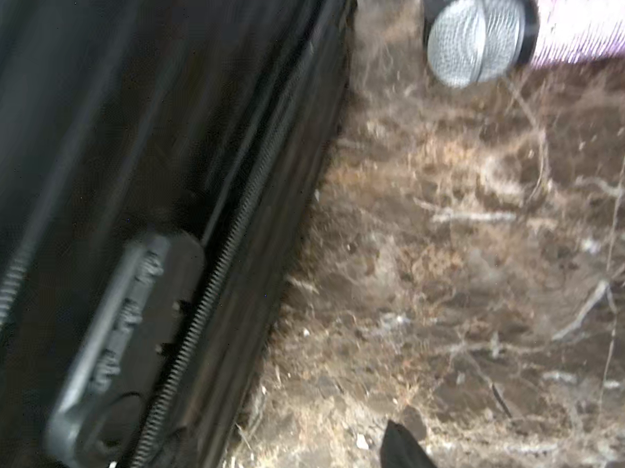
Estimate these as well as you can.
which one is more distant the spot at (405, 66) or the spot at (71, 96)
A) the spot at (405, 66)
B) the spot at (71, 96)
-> A) the spot at (405, 66)
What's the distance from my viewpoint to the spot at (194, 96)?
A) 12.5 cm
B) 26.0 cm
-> A) 12.5 cm
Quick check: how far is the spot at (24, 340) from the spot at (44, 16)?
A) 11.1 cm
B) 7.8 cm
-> B) 7.8 cm
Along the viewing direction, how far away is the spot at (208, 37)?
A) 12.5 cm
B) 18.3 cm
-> A) 12.5 cm
